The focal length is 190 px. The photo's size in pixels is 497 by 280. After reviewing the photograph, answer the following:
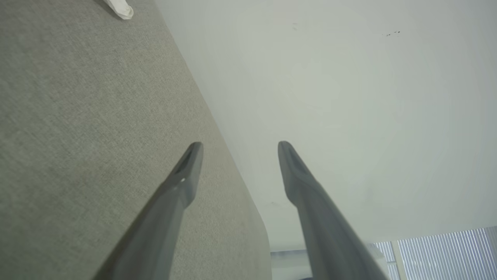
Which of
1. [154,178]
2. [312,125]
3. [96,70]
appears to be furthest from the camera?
[312,125]

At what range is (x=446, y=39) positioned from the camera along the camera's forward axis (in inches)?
20.09

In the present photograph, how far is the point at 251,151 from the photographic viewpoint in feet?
2.527

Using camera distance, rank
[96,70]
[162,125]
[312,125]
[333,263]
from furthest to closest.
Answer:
1. [312,125]
2. [162,125]
3. [96,70]
4. [333,263]

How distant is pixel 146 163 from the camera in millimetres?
207

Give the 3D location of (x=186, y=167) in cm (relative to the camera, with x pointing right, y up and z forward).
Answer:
(-2.8, -1.5, 8.6)

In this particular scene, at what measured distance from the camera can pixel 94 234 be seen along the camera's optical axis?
0.143 m

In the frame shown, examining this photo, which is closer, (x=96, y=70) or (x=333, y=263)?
(x=333, y=263)

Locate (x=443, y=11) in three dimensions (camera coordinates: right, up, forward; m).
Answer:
(0.529, 0.326, 0.472)

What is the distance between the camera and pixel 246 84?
614mm

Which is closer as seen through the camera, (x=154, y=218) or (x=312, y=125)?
(x=154, y=218)

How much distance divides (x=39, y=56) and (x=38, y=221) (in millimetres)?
116

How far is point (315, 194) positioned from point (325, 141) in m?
0.720

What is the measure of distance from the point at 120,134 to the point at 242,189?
0.379 metres

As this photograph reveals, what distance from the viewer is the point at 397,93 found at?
24.10 inches

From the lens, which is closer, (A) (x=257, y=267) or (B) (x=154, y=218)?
(B) (x=154, y=218)

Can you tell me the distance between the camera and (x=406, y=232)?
3.463 feet

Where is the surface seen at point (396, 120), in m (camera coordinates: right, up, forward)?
(0.542, 0.044, 0.670)

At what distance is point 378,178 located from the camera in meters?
0.837

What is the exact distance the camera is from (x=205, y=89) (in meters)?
0.625

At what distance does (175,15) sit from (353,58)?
524 millimetres

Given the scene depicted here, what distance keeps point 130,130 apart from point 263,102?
495mm

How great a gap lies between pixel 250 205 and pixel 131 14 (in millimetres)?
501
